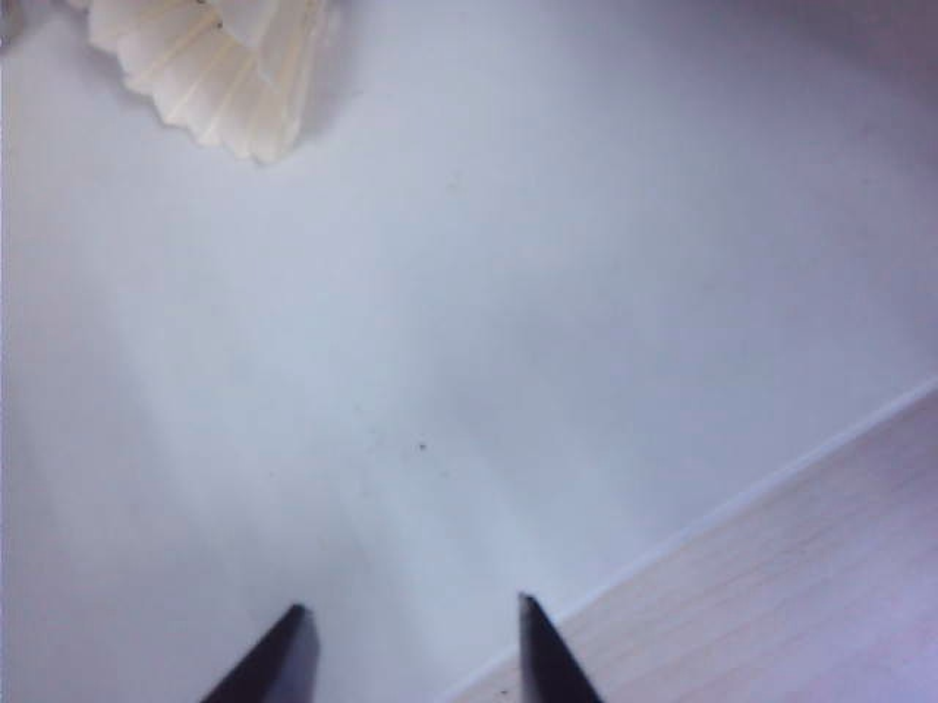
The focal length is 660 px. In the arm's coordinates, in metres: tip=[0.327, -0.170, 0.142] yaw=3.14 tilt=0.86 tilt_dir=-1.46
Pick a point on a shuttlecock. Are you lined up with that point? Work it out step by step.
Shuttlecock: pixel (223, 66)
Where the gripper would land, going straight down: (478, 608)
Gap right in the picture ≈ -0.082 m
Gap up in the picture ≈ 0.157 m
Picture right, in the arm's axes = (cos(yaw), sin(yaw)) = (cos(3.14), sin(3.14)) = (-1.000, 0.002)
Picture up, in the arm's axes = (-sin(yaw), cos(yaw)) = (-0.002, -1.000)
Move = gap right * picture right + gap up * picture up = -0.082 * (-1.000, 0.002) + 0.157 * (-0.002, -1.000) = (0.082, -0.157) m
New position = tip + move = (0.327, -0.170) + (0.082, -0.157) = (0.409, -0.327) m
Length of the move = sqrt(0.082^2 + (-0.157)^2) = 0.177 m
Lined up (within 0.02 m)? 0.177 >= 0.02, so no
